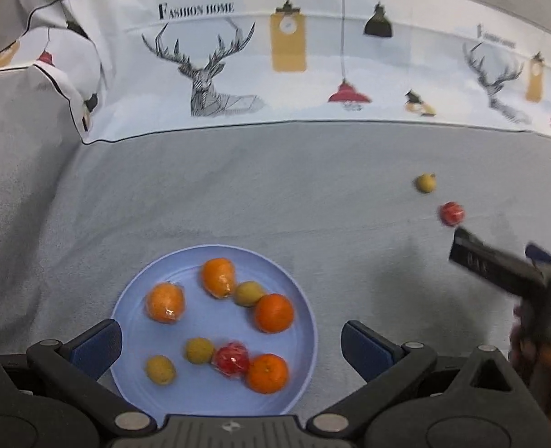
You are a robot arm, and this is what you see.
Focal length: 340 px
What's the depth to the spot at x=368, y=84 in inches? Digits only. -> 22.8
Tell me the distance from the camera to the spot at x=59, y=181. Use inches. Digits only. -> 15.3
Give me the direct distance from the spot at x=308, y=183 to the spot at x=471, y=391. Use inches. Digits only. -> 15.4
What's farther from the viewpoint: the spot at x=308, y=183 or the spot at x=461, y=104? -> spot at x=461, y=104
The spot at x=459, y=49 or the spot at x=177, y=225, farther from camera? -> spot at x=459, y=49
